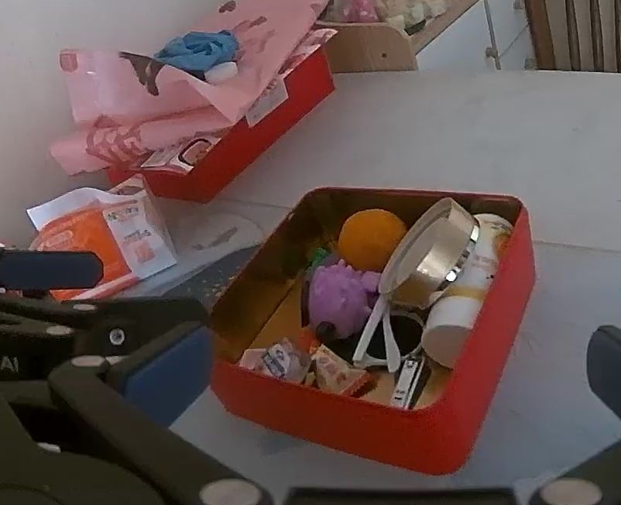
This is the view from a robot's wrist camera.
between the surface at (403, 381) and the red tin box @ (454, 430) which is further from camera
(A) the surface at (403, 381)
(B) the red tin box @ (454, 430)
A
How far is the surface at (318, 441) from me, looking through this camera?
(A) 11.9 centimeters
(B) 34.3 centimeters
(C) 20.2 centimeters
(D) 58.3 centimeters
B
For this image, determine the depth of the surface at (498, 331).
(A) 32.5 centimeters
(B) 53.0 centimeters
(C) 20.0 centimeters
A
